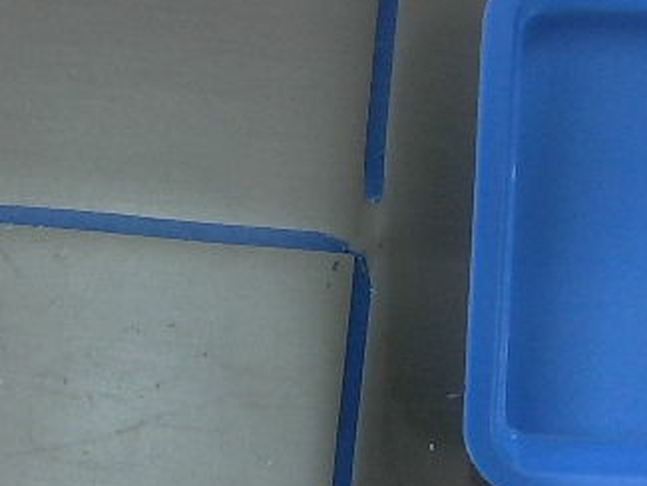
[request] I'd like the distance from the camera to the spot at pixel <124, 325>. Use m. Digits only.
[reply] 0.480
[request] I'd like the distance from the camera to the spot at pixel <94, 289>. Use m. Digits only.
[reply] 0.478
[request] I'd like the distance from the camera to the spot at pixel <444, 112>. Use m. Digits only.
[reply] 0.469
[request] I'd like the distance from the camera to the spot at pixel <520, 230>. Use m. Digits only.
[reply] 0.473
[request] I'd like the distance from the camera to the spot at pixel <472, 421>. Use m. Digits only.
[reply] 0.452
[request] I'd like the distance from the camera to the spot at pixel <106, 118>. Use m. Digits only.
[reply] 0.469
